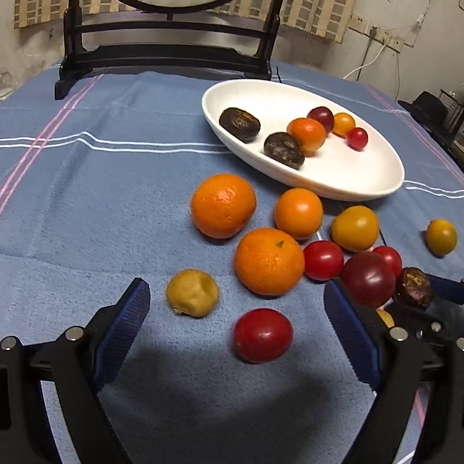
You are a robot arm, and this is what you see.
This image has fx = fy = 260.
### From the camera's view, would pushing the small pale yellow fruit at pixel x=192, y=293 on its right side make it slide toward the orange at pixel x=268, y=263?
no

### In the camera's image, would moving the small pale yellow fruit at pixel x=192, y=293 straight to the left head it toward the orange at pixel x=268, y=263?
no

